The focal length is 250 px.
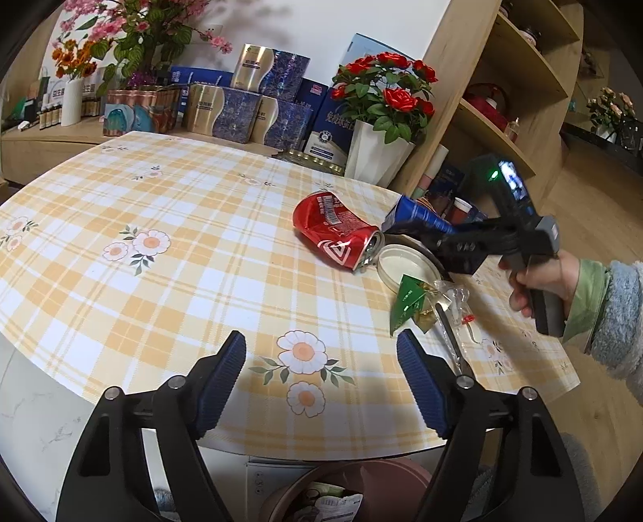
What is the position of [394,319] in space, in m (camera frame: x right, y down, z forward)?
(0.070, 0.049, 0.222)

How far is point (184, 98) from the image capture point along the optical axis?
22.91 inches

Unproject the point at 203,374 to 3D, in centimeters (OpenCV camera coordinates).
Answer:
(-4.2, 3.9, 7.7)

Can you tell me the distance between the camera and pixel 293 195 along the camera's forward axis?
400 mm

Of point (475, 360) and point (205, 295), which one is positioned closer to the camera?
point (205, 295)

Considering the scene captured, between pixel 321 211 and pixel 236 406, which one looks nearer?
pixel 236 406

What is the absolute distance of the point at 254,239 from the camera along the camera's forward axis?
0.264m

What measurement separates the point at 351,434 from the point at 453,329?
0.205 meters

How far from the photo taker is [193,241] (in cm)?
22.3

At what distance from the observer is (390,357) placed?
20.4 centimetres

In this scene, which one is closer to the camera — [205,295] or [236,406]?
[236,406]

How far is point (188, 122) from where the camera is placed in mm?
620

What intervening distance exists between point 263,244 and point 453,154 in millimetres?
964

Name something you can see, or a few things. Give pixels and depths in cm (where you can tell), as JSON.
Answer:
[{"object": "brown bin", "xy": [354, 482]}, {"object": "round white lid", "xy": [406, 266], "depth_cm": 33.5}, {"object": "yellow-checked tablecloth", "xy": [160, 224], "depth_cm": 22.1}, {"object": "crushed red soda can", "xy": [337, 229], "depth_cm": 28.0}, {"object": "blue box", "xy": [418, 214], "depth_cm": 28.3}, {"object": "green wrapper", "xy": [408, 299], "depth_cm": 22.4}]

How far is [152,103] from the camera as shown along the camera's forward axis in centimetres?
43.2

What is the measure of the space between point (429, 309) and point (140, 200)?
0.361m

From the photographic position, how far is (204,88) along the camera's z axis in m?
0.550

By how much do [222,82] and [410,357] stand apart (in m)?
0.923
